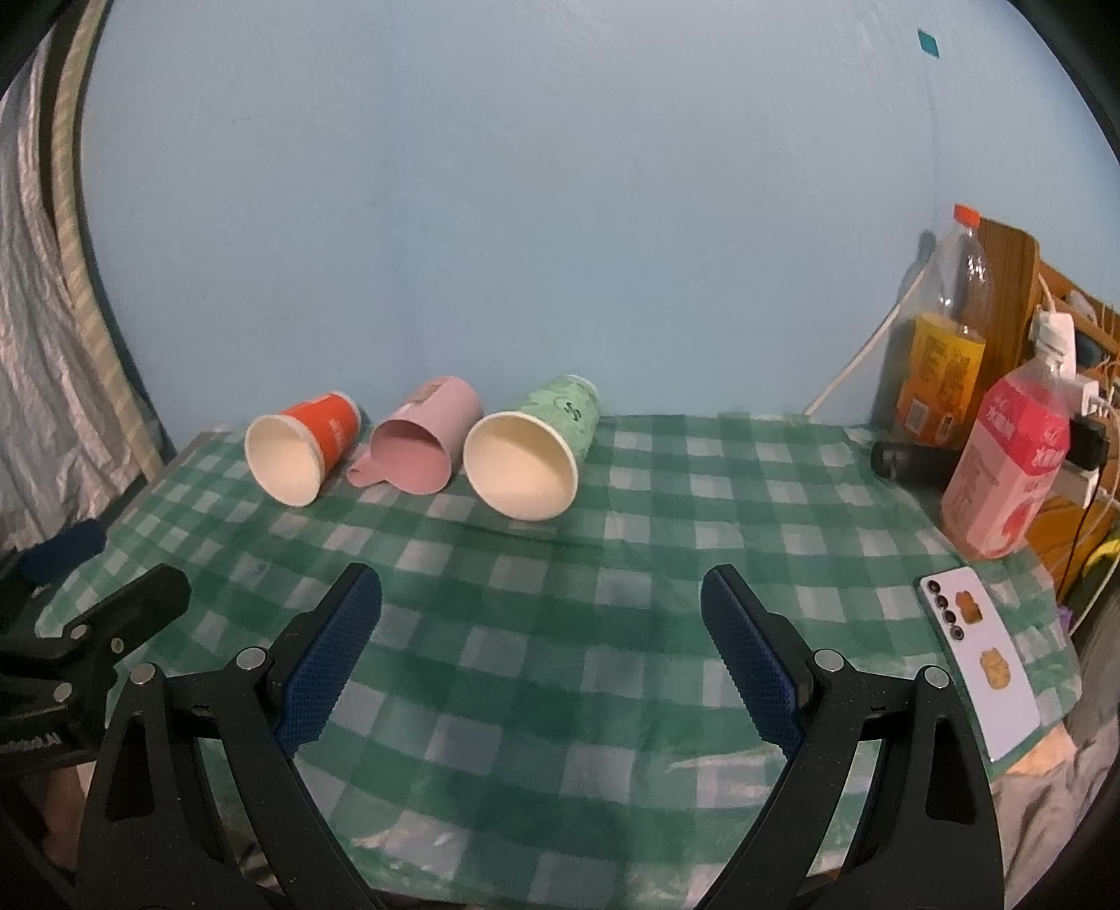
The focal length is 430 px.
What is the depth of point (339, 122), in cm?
28.2
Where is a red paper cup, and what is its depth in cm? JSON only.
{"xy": [320, 434], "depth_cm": 34.6}
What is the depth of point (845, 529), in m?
0.279
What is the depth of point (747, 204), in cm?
30.1
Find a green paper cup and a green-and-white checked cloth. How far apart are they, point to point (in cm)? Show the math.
Green paper cup: pixel (523, 456), depth ≈ 33.7 cm
Green-and-white checked cloth: pixel (538, 731), depth ≈ 18.9 cm
Difference across the image ≈ 14.0 cm
Depth difference = 33.7 - 18.9 = 14.8 cm
Straight-line distance = √(difference across the image² + depth difference²) = √(14.0² + 14.8²) = 20.4 cm
